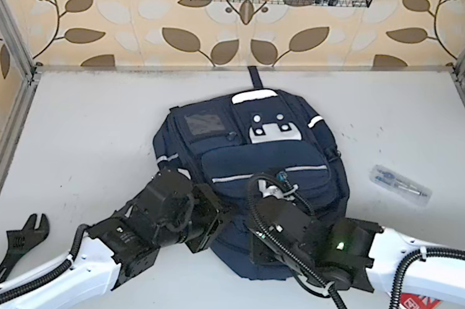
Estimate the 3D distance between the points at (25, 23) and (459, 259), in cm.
108.3
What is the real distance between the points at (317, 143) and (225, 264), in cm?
33.6
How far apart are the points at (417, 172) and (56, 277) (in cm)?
81.0
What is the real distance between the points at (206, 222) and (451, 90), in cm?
81.8
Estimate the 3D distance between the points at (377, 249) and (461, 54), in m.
0.887
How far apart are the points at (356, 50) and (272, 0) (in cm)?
27.4
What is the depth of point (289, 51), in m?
1.228
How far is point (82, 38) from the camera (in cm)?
119.8
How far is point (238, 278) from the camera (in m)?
0.841
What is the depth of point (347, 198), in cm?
91.3
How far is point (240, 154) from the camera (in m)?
0.938
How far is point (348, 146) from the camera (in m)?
1.075
